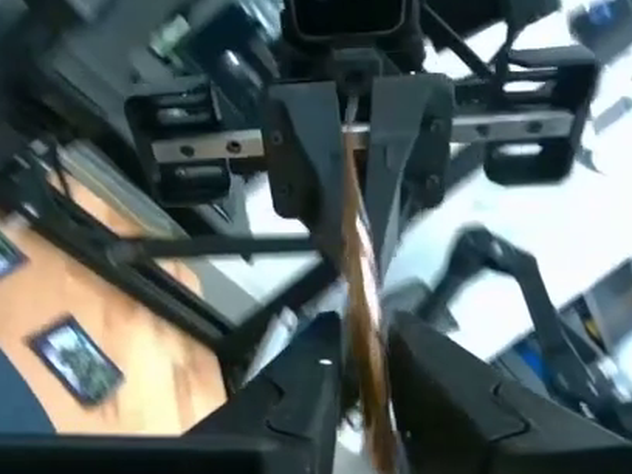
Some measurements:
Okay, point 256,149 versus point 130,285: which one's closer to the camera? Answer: Point 256,149
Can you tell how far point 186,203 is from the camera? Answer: 9.3 inches
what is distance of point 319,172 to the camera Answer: 7.1 inches
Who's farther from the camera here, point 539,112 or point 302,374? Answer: Point 539,112
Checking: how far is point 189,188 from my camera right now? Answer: 9.0 inches
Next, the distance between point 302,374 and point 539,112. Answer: 7.0 inches
